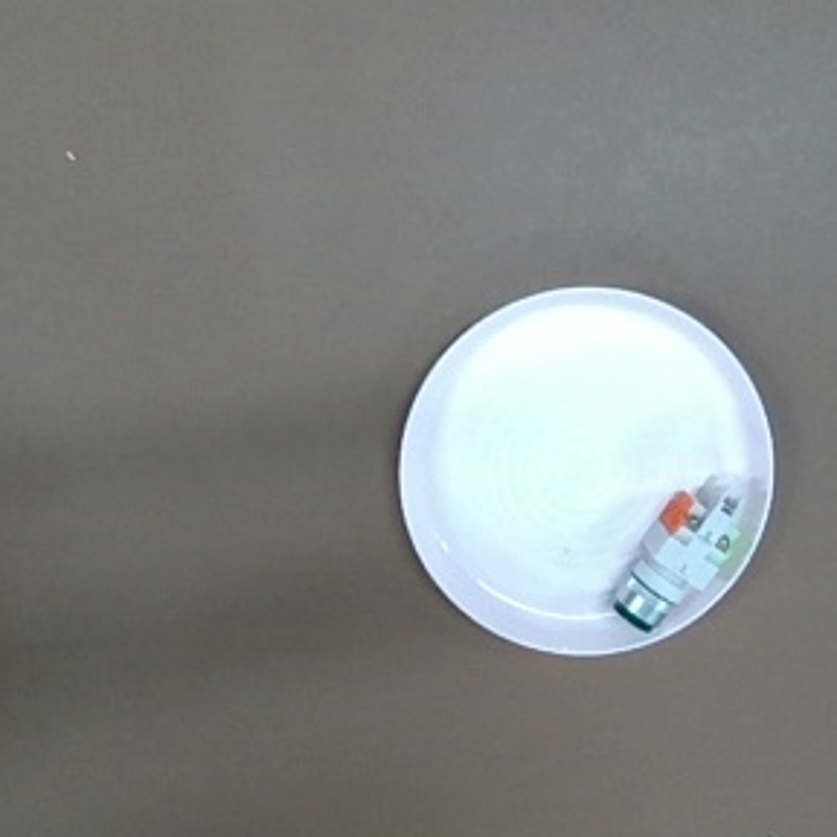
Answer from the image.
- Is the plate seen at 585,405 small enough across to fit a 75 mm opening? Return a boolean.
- false
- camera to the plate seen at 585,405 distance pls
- ~0.566 m
